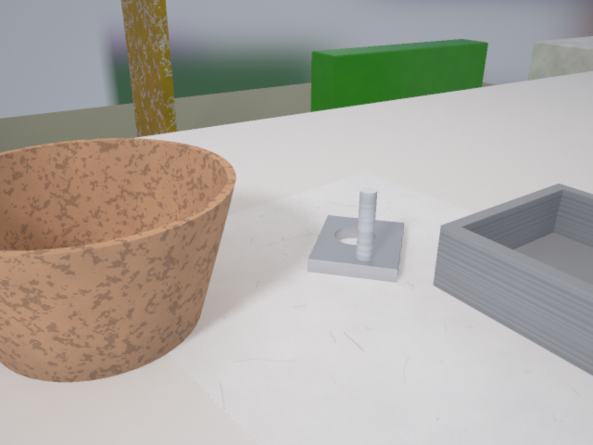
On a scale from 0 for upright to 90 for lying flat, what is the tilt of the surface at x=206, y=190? 16°
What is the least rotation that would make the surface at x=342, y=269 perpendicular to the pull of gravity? 90°
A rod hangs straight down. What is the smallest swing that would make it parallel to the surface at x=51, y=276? 15°
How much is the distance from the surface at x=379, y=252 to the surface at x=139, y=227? 156mm
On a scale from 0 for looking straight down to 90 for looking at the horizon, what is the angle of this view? 65°
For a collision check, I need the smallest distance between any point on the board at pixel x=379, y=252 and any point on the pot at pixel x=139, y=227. 66mm
